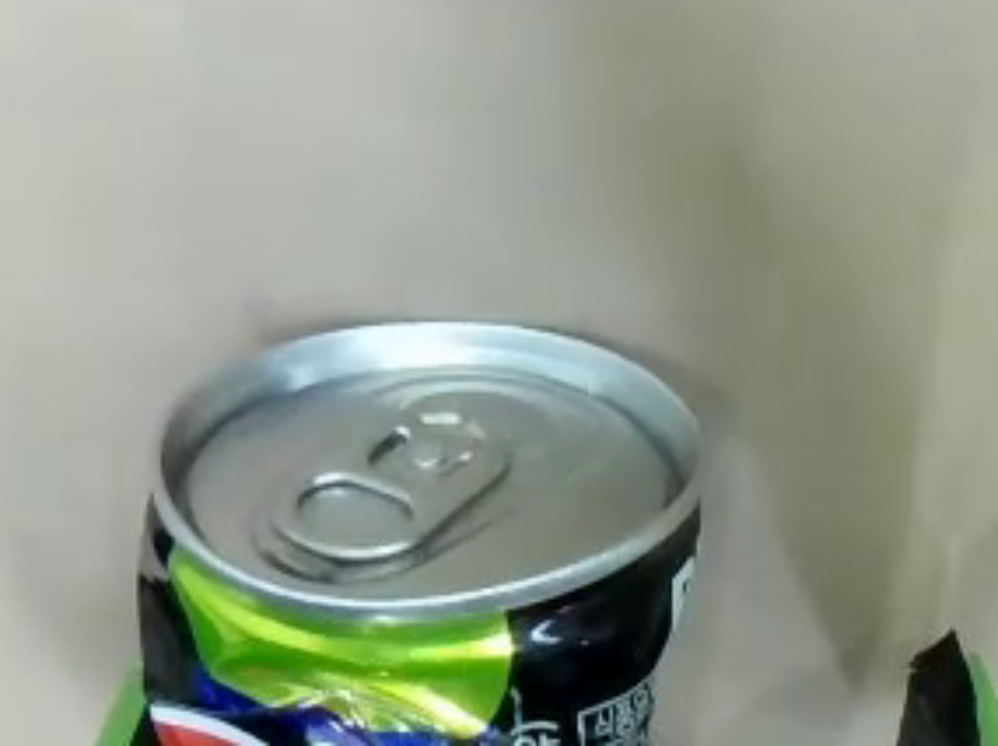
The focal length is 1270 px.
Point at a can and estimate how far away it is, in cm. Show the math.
Position in the image: (421, 530)
Edges: (159, 730), (649, 730)
Apparent span = 649 − 159 = 490 px
Real span ≈ 4.8 cm
Distance = focal length × real span ÷ apparent span = 1270 × 4.8 ÷ 490 = 12.4 cm
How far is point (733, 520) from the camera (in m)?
0.14
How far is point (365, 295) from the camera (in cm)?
13.8
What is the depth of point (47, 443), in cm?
15.7
